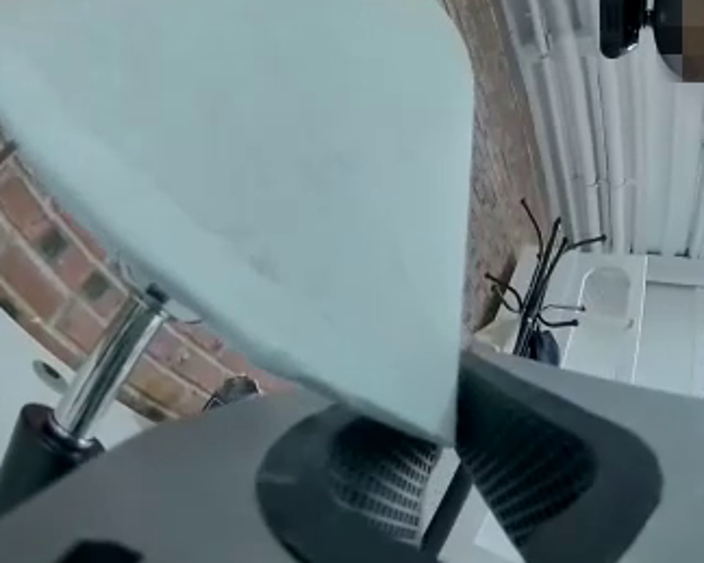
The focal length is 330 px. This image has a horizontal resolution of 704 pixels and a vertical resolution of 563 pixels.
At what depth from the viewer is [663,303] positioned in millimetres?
1806

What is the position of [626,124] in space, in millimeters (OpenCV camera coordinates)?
(1604, -858, 1341)

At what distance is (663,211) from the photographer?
162.0 cm

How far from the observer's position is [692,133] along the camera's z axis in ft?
3.619

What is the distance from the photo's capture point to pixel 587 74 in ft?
3.482

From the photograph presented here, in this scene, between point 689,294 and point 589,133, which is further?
point 689,294

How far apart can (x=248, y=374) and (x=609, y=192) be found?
6.247ft

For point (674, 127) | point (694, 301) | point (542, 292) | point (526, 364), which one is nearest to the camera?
point (526, 364)

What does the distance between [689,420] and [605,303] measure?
1320 mm

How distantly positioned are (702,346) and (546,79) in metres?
2.118

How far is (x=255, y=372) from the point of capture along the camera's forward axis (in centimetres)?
66.8

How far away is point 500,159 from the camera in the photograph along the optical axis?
3.972 feet

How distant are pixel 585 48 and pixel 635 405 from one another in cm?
168.1

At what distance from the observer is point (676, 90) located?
3.252 feet

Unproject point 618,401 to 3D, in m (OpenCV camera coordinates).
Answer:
(0.061, 0.033, 0.064)

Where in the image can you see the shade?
[242, 159]

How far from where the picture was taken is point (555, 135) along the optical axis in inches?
54.44

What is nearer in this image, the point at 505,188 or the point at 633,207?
the point at 505,188
